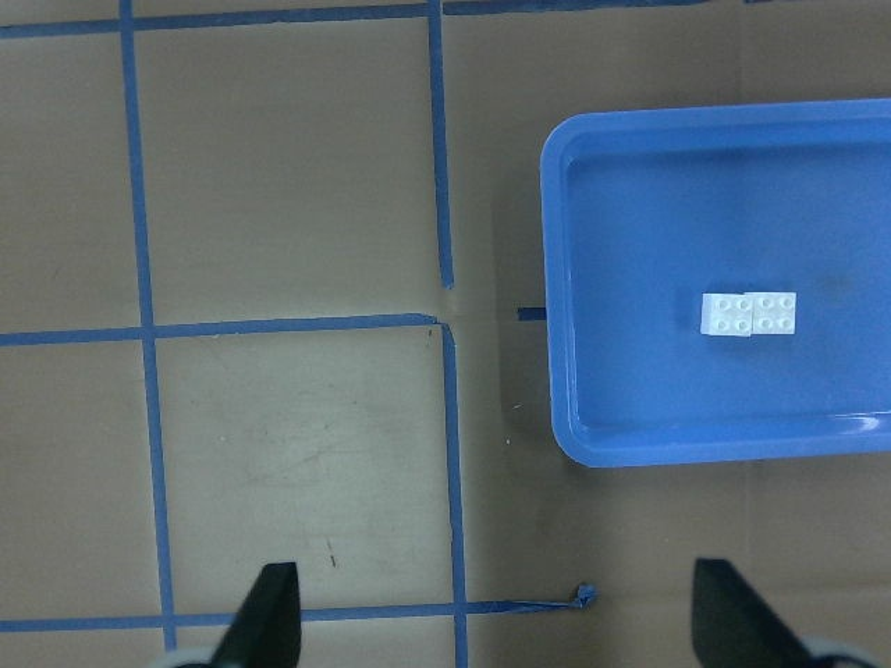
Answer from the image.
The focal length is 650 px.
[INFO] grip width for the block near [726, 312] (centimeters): 3.7
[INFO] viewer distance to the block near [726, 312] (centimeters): 49.3
